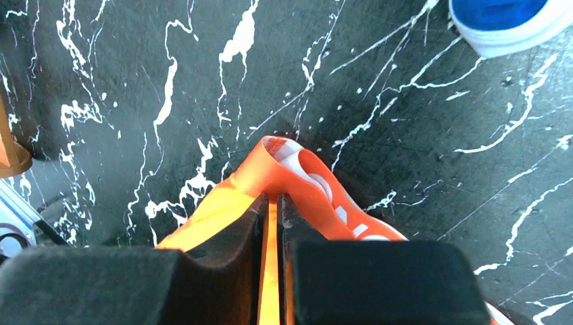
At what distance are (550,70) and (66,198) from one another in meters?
0.395

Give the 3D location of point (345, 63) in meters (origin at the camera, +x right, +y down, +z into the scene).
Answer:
(0.024, -0.041, 0.119)

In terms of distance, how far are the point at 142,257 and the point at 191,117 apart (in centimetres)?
15.0

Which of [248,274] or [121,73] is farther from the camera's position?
[121,73]

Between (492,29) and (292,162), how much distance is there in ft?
0.273

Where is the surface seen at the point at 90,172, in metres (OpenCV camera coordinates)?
(-0.177, 0.007, 0.262)

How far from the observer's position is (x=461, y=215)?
12.0 cm

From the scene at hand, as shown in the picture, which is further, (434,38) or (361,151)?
(361,151)

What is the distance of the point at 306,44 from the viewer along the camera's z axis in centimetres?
12.3

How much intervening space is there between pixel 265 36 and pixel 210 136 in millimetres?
67

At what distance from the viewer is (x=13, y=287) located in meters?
0.031

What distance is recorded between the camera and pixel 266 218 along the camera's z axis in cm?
12.7

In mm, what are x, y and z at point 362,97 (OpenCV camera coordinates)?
(31, -28, 121)

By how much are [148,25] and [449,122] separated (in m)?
0.158

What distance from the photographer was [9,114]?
296mm

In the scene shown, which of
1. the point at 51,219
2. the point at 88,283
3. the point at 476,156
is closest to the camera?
the point at 88,283

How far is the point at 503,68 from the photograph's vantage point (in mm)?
95

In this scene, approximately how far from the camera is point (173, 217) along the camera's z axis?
0.739 ft

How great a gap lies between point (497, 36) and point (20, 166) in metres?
0.392

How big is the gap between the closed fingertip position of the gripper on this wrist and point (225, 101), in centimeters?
5.8

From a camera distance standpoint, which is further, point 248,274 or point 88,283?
point 248,274

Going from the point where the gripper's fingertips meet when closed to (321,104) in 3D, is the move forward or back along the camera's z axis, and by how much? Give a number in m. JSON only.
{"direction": "back", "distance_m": 0.019}

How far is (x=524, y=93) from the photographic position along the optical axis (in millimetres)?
95

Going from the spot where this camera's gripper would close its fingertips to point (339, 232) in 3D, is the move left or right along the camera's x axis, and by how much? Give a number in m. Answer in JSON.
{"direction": "right", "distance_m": 0.032}

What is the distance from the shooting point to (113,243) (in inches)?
11.80

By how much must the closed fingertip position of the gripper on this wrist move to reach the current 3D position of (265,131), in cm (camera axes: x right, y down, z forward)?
(-0.3, -3.5, 0.2)

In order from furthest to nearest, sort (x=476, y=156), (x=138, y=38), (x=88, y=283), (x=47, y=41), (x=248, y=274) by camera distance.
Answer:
(x=47, y=41) > (x=138, y=38) > (x=476, y=156) > (x=248, y=274) > (x=88, y=283)
